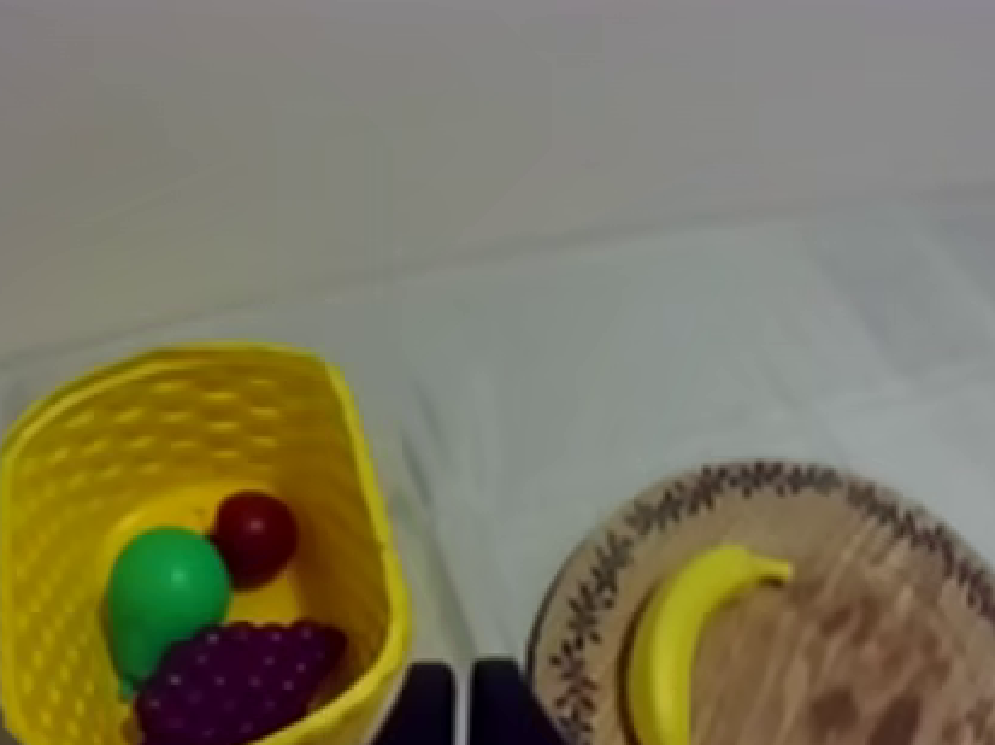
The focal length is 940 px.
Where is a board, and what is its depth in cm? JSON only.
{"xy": [837, 719], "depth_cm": 47.0}
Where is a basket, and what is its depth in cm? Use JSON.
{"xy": [66, 514], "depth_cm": 49.6}
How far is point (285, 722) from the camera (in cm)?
43.4
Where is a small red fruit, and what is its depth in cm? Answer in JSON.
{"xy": [256, 534], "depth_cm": 52.9}
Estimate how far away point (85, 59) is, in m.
0.524
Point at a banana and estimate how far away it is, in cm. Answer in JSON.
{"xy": [685, 647], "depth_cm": 48.7}
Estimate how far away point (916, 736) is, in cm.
45.6
